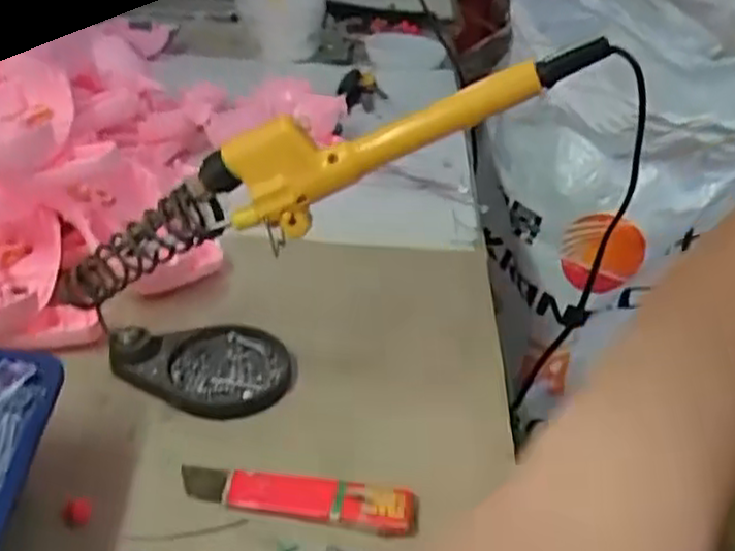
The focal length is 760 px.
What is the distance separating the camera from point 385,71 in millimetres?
857

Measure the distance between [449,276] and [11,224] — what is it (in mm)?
283

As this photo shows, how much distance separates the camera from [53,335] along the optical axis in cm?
41.4

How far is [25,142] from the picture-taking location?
0.41m

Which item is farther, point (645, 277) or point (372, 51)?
point (372, 51)

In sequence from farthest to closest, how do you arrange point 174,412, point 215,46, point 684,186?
point 215,46
point 684,186
point 174,412

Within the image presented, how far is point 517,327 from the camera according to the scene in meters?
0.81

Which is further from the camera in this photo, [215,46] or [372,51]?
[215,46]

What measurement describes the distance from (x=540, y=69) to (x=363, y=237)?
24.2 centimetres

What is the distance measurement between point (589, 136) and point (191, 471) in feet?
1.65

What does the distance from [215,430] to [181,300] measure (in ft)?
0.42

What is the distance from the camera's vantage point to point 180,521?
33.2cm

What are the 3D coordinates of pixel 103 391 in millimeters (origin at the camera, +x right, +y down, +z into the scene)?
(-139, 61, 401)

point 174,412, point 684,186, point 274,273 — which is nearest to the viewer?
point 174,412

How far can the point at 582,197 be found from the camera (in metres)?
0.80

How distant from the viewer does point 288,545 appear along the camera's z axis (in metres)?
0.33

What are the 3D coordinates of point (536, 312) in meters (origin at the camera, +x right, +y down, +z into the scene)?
(0.175, 0.038, 0.791)

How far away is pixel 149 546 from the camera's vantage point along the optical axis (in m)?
0.32

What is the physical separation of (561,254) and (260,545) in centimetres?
51.4

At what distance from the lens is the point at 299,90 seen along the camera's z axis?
68.9 cm

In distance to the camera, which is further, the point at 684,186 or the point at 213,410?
the point at 684,186

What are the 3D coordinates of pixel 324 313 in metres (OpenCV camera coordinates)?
(-0.028, 0.025, 0.505)

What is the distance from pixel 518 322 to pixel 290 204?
0.51 meters
